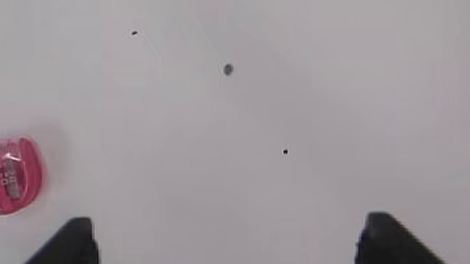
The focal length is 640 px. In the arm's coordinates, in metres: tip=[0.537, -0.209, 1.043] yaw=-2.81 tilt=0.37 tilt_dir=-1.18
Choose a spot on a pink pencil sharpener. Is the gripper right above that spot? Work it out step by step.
Pink pencil sharpener: at (4, 172)
Spot straight below the gripper: (224, 116)
Error right in the image ≈ -0.122 m
Error up in the image ≈ -0.030 m
Image right, in the arm's axes = (cos(yaw), sin(yaw)) = (cos(-2.81), sin(-2.81)) = (-0.946, -0.326)
Image up, in the arm's axes = (-sin(yaw), cos(yaw)) = (0.326, -0.946)
Move = error right × image right + error up × image up = -0.122 × (-0.946, -0.326) + (-0.030) × (0.326, -0.946) = (0.106, 0.068) m
Target = tip + move = (0.537, -0.209) + (0.106, 0.068) = (0.643, -0.141) m
Distance to move = √(0.106² + 0.068²) = 0.126 m
Lined up (within 0.02 m)? 0.126 ≥ 0.02, so no
